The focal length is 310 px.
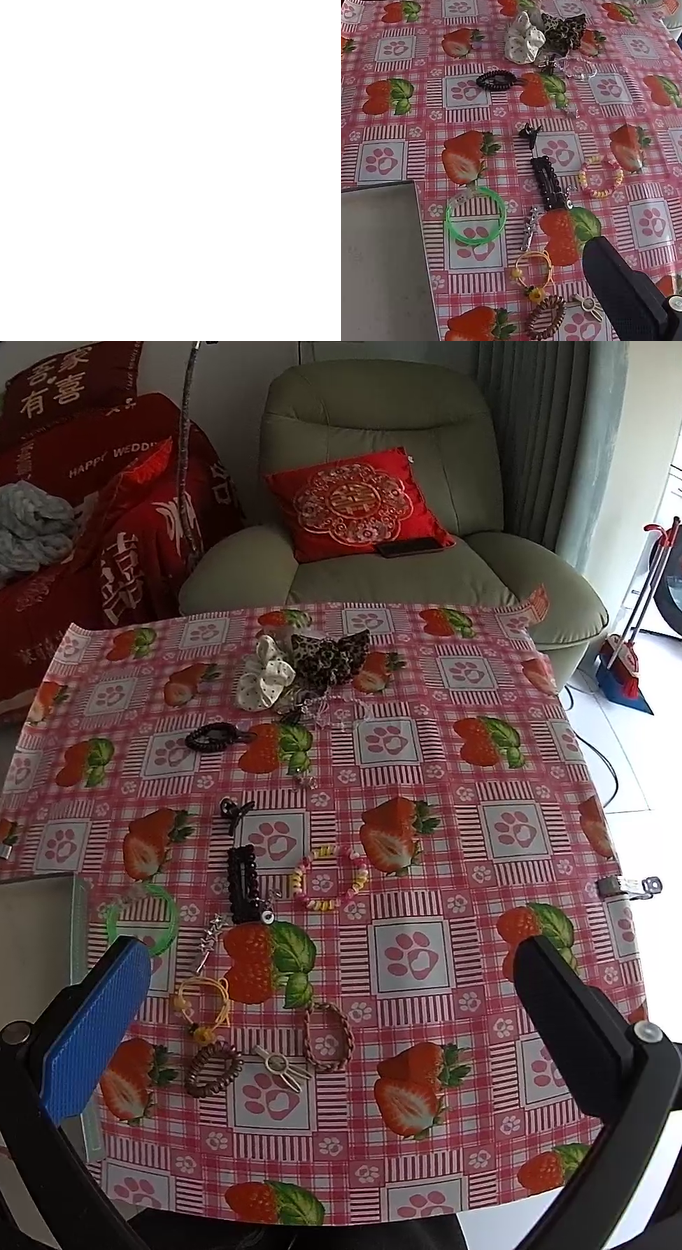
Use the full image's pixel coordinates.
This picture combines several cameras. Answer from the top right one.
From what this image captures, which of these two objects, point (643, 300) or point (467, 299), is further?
point (467, 299)

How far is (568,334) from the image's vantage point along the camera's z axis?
337 millimetres

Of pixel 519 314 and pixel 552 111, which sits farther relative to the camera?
pixel 552 111

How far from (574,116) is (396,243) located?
12.86 inches

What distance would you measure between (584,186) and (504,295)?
0.183m

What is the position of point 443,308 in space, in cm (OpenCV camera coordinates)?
(-7.5, 16.7, 33.3)

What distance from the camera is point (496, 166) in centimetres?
42.5

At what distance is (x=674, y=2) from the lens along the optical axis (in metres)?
0.612

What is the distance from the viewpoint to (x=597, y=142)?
0.464 m

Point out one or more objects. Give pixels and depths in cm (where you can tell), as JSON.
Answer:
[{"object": "empty white tray", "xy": [361, 306], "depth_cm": 31.3}, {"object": "green bangle", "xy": [475, 214]}, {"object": "yellow cord bracelet", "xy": [535, 271]}]

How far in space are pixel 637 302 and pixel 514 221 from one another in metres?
0.319

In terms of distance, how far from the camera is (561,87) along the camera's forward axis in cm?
50.6

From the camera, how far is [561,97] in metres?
0.496

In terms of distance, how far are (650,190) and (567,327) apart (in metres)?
0.233

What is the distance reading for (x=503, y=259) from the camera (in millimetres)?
370

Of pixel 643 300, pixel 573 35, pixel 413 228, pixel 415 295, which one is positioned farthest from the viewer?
pixel 573 35

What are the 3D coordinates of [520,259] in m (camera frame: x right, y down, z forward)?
(0.013, 0.109, 0.367)

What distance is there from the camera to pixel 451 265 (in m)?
0.358
